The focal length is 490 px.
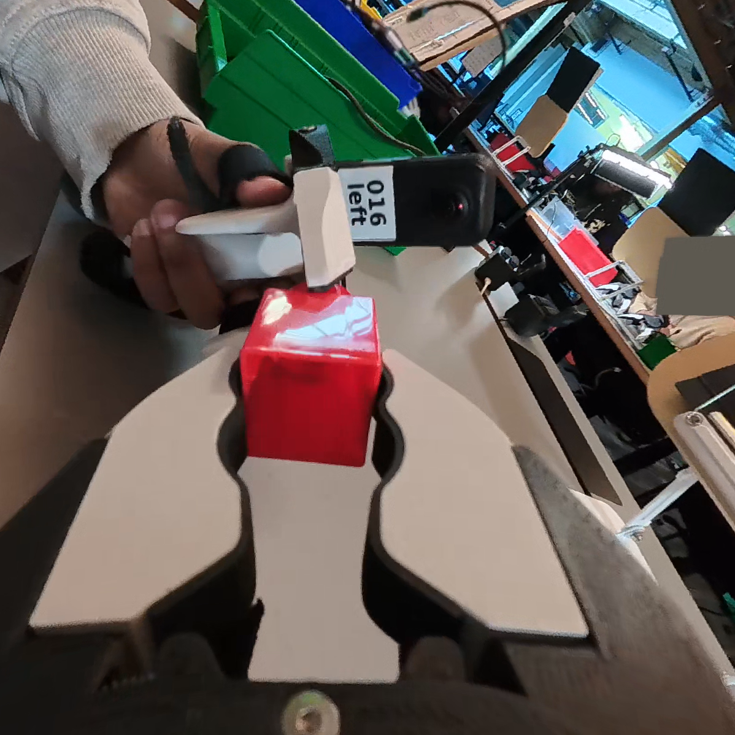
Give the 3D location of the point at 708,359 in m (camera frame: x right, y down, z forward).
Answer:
(0.294, -0.007, 0.475)

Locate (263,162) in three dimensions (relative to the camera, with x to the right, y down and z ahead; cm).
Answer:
(-4.3, -8.1, 19.3)

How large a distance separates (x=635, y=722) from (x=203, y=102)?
0.552 m

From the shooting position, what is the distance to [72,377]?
0.667 ft

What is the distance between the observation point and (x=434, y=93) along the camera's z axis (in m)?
4.258

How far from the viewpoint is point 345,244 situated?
0.521 ft

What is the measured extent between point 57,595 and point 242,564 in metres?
0.025

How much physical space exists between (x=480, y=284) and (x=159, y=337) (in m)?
0.646

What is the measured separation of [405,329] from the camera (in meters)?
0.504

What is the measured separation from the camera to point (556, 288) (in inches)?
94.34

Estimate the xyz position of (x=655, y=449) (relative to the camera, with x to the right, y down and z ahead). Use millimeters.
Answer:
(1095, 319, 2062)

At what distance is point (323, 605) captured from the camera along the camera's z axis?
231mm

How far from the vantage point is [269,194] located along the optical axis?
18.3cm

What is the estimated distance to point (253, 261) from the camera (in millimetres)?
215

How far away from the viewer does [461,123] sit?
168.6 cm
